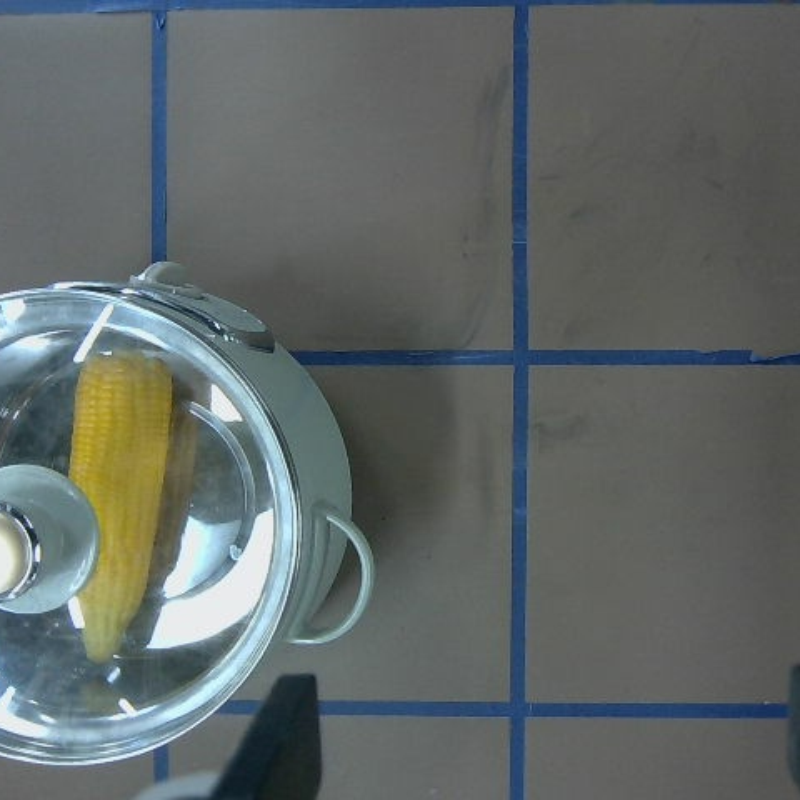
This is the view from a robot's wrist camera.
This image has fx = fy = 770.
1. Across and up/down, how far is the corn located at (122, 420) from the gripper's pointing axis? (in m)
Left 0.211 metres and up 0.023 metres.
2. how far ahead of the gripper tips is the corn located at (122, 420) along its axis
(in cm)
Around 25.9 centimetres.
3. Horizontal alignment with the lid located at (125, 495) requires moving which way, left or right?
Left.
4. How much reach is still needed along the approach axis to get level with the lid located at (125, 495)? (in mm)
Around 250 millimetres.
